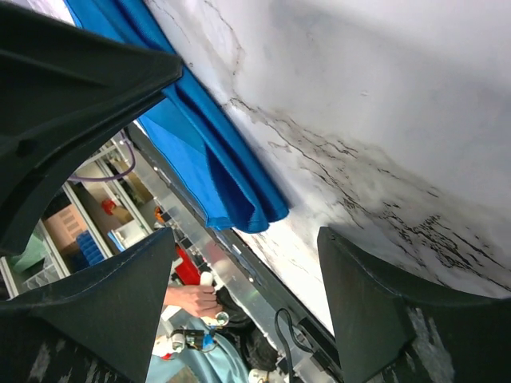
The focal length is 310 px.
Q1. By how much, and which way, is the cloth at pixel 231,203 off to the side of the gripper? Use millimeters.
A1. left 8 mm

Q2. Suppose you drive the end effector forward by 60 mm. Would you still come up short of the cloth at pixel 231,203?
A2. no

